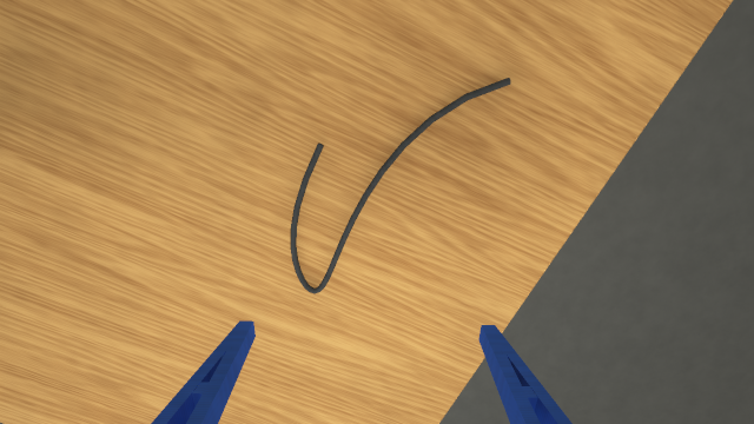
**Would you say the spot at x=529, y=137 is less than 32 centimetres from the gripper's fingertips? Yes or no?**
Yes

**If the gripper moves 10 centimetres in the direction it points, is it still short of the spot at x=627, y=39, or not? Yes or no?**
Yes

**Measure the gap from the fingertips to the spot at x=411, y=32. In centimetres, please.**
About 19.3 centimetres

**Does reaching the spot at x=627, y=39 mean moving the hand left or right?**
Right

